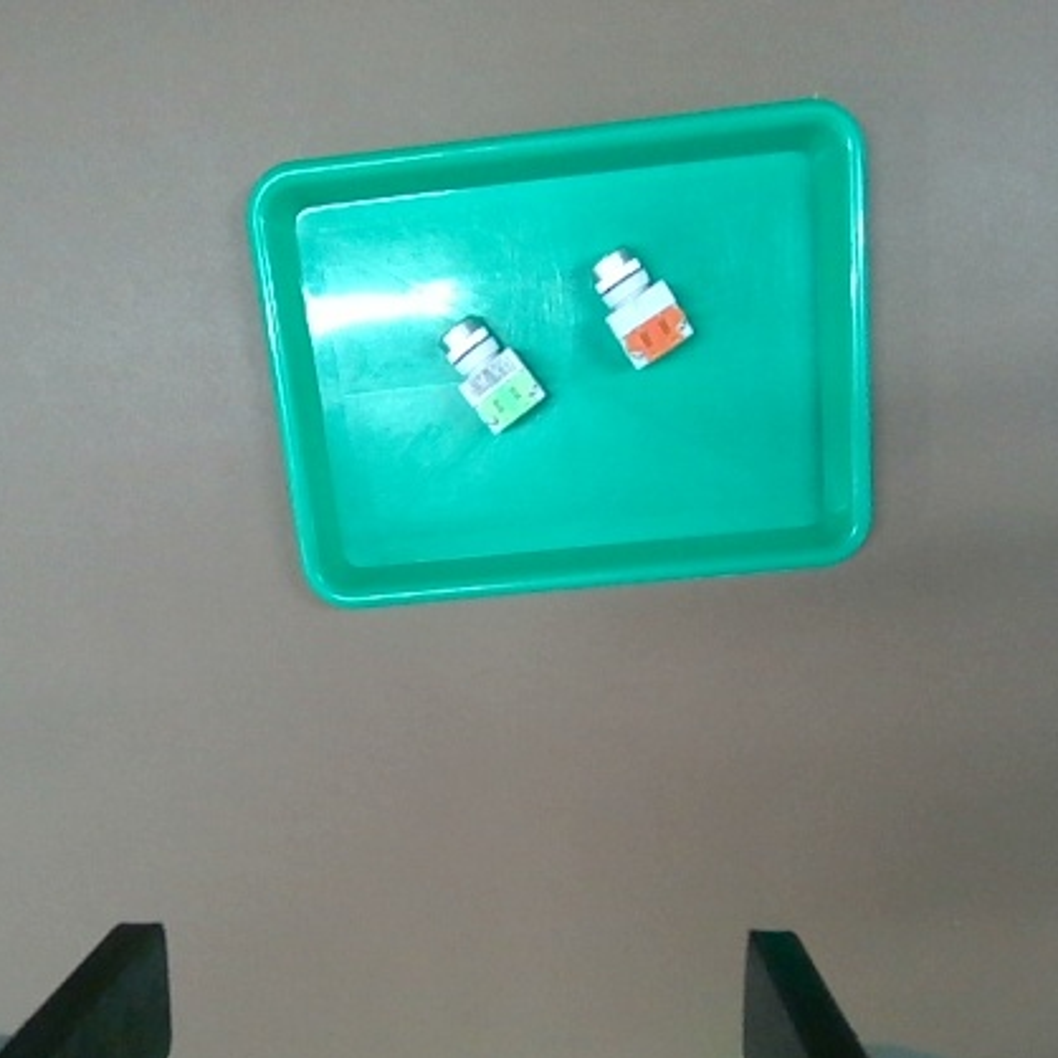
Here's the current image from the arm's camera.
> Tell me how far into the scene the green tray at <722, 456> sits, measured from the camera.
23.1 in.
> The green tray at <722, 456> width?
13.2 in.
